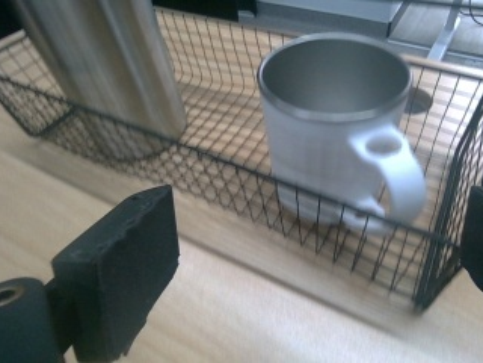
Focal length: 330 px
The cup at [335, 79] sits 23.2 cm from the camera.
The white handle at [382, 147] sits 16.8 cm from the camera.
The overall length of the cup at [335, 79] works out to 12.6 cm.
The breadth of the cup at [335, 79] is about 7.4 cm.
